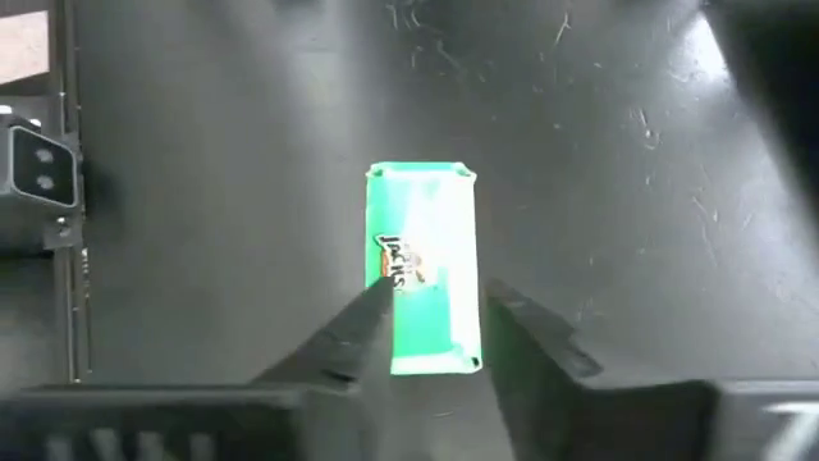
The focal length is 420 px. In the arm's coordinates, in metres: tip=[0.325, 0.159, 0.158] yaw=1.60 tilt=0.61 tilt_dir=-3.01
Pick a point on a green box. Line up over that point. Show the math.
Green box: pixel (419, 247)
Spot straight below the gripper: (445, 309)
Error right in the picture ≈ -0.008 m
Error up in the picture ≈ 0.020 m
Picture right, in the arm's axes = (cos(yaw), sin(yaw)) = (cos(1.60), sin(1.60)) = (-0.029, 1.000)
Picture up, in the arm's axes = (-sin(yaw), cos(yaw)) = (-1.000, -0.029)
Move = error right × picture right + error up × picture up = -0.008 × (-0.029, 1.000) + 0.020 × (-1.000, -0.029) = (-0.020, -0.009) m
New position = tip + move = (0.325, 0.159) + (-0.020, -0.009) = (0.305, 0.150) m
Length of the move = √((-0.020)² + (-0.009)²) = 0.022 m
Lined up already (within 0.02 m)? 0.022 ≥ 0.02, so no
